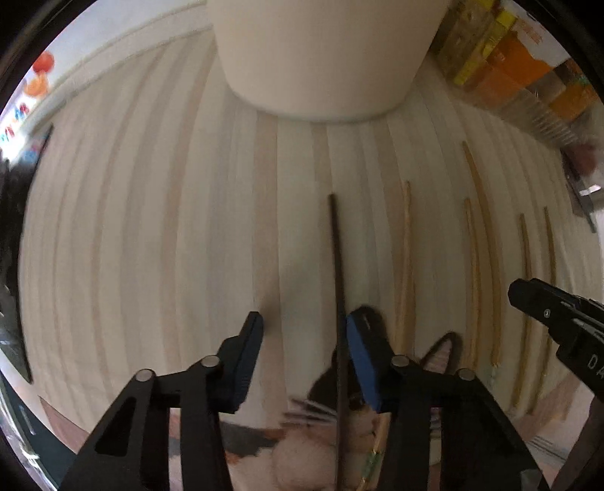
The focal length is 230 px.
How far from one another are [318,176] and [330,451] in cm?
16.4

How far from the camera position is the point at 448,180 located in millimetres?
127

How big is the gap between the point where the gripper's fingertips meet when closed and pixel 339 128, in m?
0.122

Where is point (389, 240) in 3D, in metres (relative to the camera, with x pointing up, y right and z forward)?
(0.011, 0.046, 0.121)

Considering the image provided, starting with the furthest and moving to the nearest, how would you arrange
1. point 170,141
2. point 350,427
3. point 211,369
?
point 170,141 > point 350,427 > point 211,369

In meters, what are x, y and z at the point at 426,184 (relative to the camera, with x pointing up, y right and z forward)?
(0.048, 0.077, 0.126)

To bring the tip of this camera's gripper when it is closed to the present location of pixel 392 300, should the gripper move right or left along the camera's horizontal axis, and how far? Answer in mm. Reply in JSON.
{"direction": "right", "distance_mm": 47}

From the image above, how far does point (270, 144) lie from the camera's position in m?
0.129

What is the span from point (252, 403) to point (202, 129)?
178 mm

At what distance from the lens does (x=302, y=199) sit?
12.3 cm

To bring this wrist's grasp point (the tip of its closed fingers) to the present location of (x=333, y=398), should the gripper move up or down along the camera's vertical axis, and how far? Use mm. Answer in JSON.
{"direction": "down", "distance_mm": 40}

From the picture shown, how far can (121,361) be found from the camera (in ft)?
0.345

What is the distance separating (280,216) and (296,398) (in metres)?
0.099

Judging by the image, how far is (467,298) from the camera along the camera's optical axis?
0.116 meters

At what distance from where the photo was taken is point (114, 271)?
0.114 metres

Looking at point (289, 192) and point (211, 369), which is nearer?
point (211, 369)

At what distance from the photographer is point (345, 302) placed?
4.57 inches

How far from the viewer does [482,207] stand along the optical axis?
12.5 cm

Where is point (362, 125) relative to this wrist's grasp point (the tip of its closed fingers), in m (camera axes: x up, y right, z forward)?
(0.125, 0.038, 0.001)

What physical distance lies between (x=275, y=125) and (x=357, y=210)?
78 millimetres

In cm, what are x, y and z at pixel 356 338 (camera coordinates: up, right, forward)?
(-3.4, 2.2, 9.4)

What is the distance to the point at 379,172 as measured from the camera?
12.6cm

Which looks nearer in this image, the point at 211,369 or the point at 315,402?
the point at 211,369

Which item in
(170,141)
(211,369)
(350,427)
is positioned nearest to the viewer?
(211,369)

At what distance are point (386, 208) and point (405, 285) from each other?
45mm

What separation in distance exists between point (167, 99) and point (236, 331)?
0.643 feet

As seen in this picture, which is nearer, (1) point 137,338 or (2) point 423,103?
(1) point 137,338
